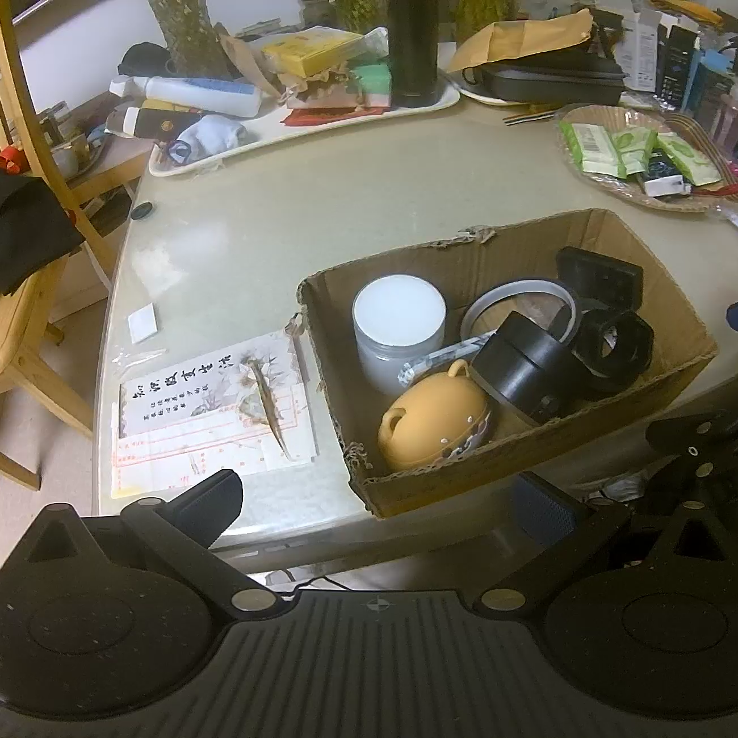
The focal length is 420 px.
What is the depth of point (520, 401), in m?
0.19
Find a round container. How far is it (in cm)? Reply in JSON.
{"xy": [398, 311], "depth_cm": 23.9}
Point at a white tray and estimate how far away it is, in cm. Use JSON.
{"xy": [268, 129], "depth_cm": 48.6}
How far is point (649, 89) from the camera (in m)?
0.49
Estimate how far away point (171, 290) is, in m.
0.36
